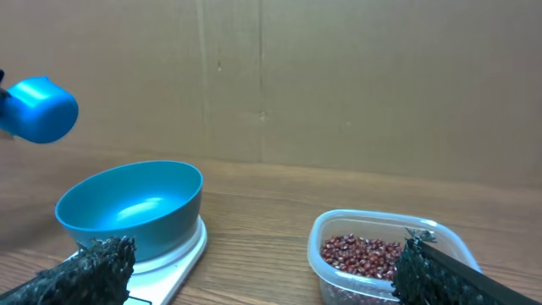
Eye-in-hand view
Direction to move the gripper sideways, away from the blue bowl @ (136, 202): right.
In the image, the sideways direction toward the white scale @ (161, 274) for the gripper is left.
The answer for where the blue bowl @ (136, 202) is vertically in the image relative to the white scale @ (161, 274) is up.
